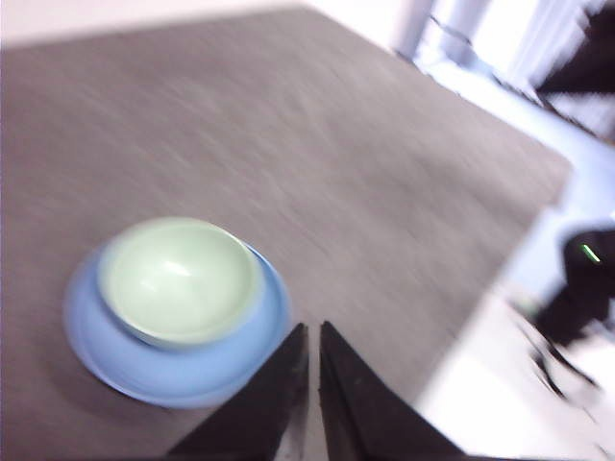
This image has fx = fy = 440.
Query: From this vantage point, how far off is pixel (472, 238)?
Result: About 64.9 centimetres from the camera.
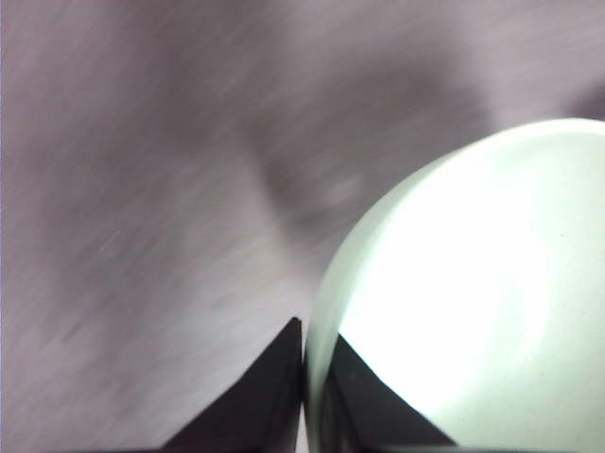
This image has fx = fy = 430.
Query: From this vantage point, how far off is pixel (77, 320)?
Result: About 22.0 centimetres from the camera.
